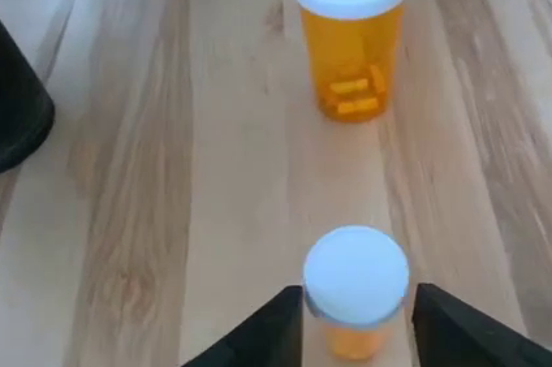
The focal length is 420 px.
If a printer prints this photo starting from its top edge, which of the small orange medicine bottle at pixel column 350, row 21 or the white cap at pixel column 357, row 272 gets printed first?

the small orange medicine bottle

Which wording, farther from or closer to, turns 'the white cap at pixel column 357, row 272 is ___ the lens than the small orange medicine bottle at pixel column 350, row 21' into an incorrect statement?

farther from

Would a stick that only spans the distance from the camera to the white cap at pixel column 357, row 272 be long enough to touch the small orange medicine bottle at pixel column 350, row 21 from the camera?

no

